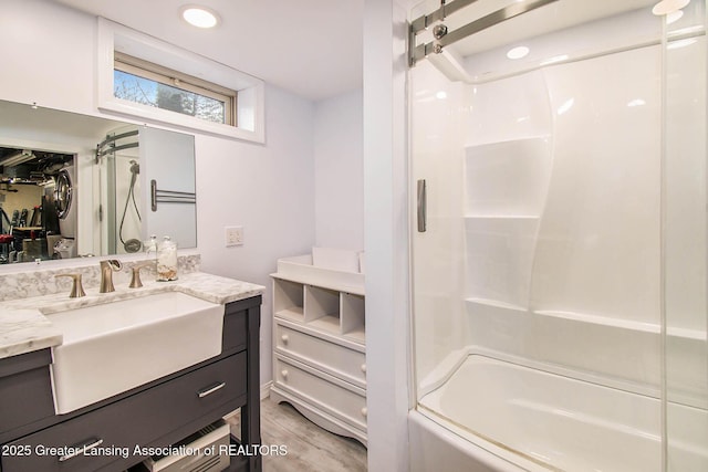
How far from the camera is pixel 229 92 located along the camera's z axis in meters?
2.10

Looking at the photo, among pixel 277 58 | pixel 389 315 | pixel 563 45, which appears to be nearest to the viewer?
pixel 389 315

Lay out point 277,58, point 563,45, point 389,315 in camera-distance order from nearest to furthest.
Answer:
point 389,315
point 563,45
point 277,58

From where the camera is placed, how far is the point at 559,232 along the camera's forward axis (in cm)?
149

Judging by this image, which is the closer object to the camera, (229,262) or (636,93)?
(636,93)

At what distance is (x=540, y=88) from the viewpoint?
1.52 meters

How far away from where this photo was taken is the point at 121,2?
1.30m

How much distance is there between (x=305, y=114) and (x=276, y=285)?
1.36 meters

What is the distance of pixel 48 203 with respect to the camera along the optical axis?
1300mm

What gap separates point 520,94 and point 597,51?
0.33 m

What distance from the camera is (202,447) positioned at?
121 centimetres

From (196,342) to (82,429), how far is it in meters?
0.37

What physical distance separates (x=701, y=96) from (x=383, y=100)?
3.04 ft

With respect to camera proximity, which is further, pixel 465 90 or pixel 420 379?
pixel 465 90

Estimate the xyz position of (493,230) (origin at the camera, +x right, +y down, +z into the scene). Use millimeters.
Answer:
(771, -30, 1669)

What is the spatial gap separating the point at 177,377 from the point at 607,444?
1778 mm

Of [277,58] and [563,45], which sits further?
[277,58]

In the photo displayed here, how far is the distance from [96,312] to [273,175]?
4.32 feet

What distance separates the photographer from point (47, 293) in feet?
4.15

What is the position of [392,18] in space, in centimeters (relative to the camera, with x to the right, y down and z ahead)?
(15, -83, 116)

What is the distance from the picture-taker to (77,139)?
135 cm

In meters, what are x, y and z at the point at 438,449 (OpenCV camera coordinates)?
(0.32, 0.81, 1.15)

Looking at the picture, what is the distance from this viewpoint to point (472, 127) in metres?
1.73
